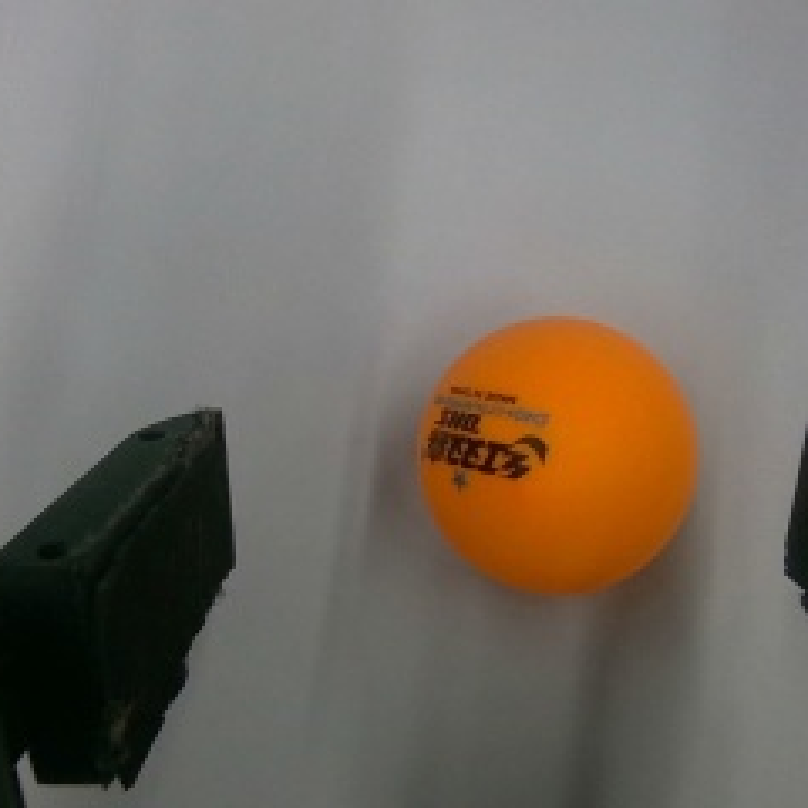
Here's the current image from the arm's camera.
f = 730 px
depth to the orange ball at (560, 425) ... 9.2 centimetres.
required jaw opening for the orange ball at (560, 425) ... 3.8 centimetres.
